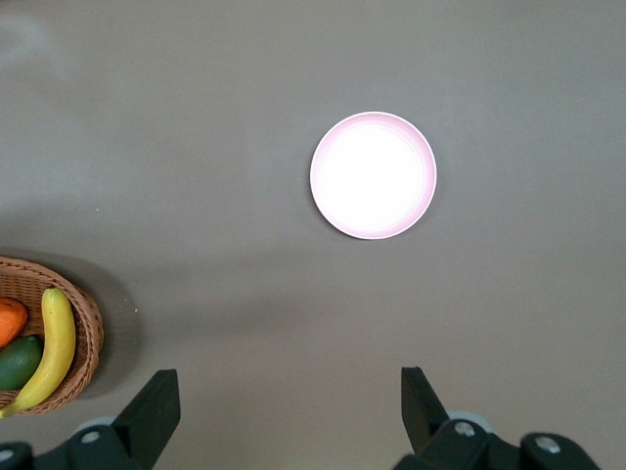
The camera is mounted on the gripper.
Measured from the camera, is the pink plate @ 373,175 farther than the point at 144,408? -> yes
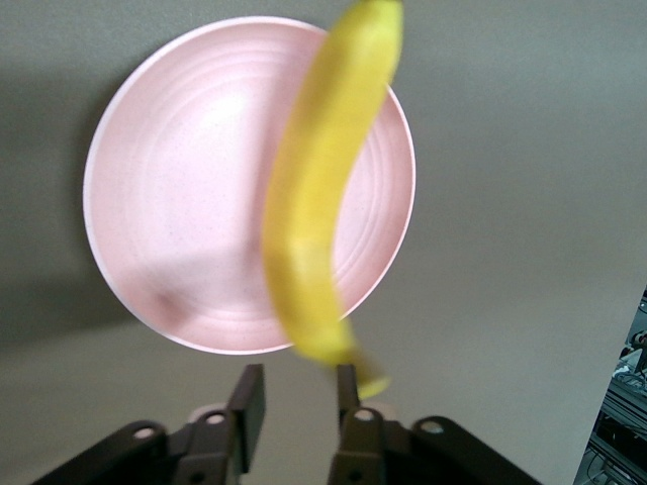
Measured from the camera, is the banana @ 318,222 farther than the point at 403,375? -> no
